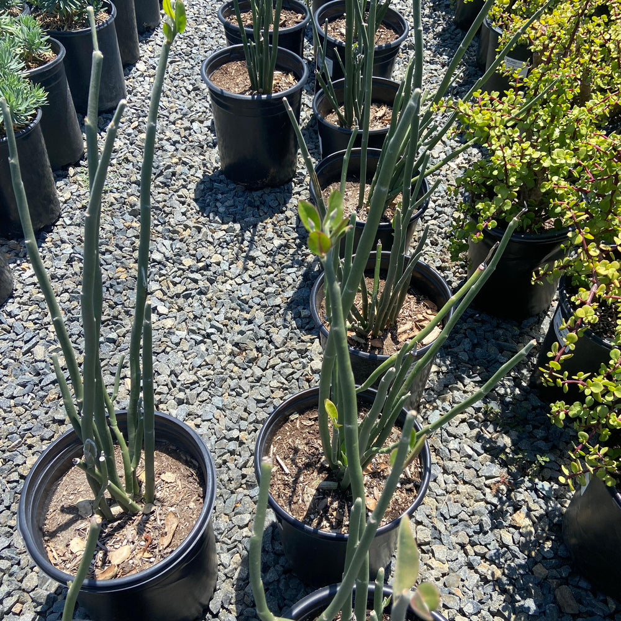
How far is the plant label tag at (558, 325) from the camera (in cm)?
182.8
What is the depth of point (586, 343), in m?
1.77
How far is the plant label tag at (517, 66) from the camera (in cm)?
290.8
